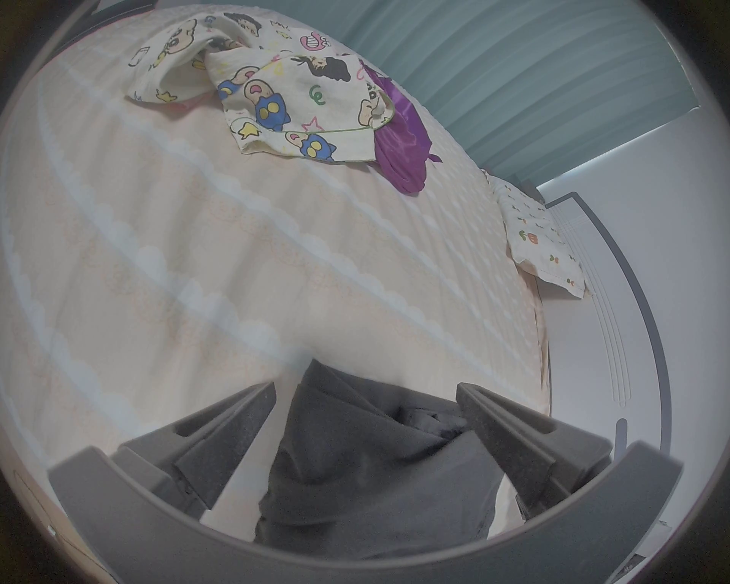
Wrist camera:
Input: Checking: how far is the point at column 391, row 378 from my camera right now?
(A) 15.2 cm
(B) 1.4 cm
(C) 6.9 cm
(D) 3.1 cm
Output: (A) 15.2 cm
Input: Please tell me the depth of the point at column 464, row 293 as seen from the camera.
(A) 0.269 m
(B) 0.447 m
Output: (A) 0.269 m
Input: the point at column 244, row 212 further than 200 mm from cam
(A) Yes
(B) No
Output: (B) No
